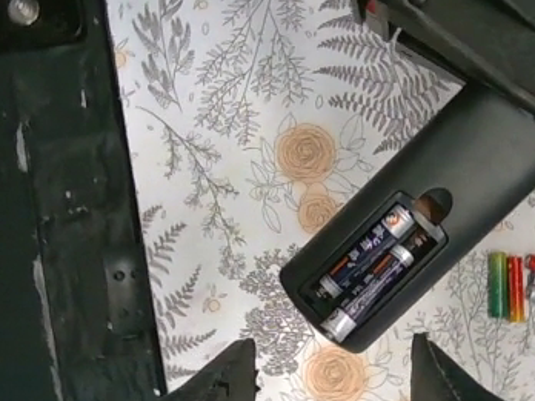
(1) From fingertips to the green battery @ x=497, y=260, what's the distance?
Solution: 27 cm away.
